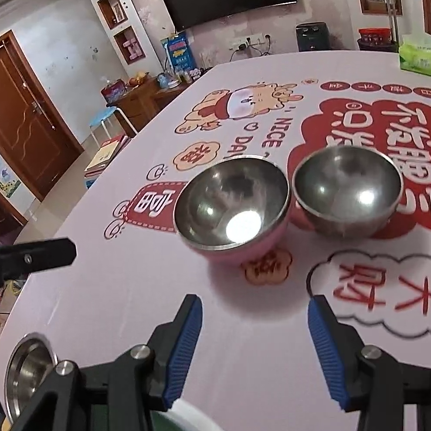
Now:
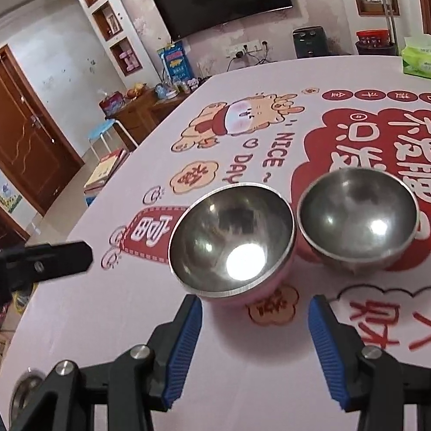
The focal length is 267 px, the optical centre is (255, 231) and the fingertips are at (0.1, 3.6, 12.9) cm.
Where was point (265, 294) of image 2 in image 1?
[261, 251]
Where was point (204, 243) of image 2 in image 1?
[206, 208]
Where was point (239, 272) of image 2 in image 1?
[238, 236]
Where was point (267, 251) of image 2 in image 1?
[264, 216]
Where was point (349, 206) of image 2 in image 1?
[341, 179]
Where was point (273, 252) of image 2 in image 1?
[269, 215]
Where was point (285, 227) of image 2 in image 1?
[281, 194]
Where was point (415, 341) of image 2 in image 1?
[401, 302]
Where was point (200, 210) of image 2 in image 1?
[204, 177]
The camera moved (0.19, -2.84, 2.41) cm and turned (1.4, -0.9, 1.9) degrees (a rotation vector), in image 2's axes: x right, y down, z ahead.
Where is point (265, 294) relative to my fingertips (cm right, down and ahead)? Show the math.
Same point in image 1: (261, 251)
Lens distortion: small
Corrected for the turn = (261, 251) rotated by (-1.4, 0.9, -1.9) degrees = (266, 257)
Shift in y = 257 - 294 = -37 px
Pixels from centre = 257 - 231 = 26 px
Depth = (focal length * move down - pixels from centre * move ahead) / shift = (267 * (-2.84) - 26 * 2.41) / (-37) = (-758.28 - 62.66) / (-37) = -820.94 / (-37) = 22.2 cm
Right of the camera = (x - centre x) * depth / focal length = (265 - 255) * 22.2 / 267 = 0.8 cm
Down from the camera = (y - centre y) * depth / focal length = (294 - 231) * 22.2 / 267 = 5.2 cm
From the fingertips = (right, down, depth) - fingertips = (0.8, 5.2, 22.2) - (0.1, 3.6, 12.9) = (0.7, 1.6, 9.3) cm
Between the fingers? no
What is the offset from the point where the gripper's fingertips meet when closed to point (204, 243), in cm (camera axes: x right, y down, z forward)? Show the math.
Same point in image 1: (206, 208)
Lens distortion: small
Corrected for the turn = (206, 208) rotated by (-1.4, 0.9, -1.9) degrees = (210, 216)
Shift in y = 216 - 243 = -27 px
Pixels from centre = 216 - 231 = -15 px
Depth = (focal length * move down - pixels from centre * move ahead) / shift = (267 * (-2.84) - (-15) * 2.41) / (-27) = (-758.28 - (-36.15)) / (-27) = -722.13 / (-27) = 26.7 cm
Right of the camera = (x - centre x) * depth / focal length = (204 - 255) * 26.7 / 267 = -5.1 cm
Down from the camera = (y - centre y) * depth / focal length = (243 - 231) * 26.7 / 267 = 1.2 cm
From the fingertips = (right, down, depth) - fingertips = (-5.1, 1.2, 26.7) - (0.1, 3.6, 12.9) = (-5.2, -2.4, 13.8) cm
Between the fingers? no
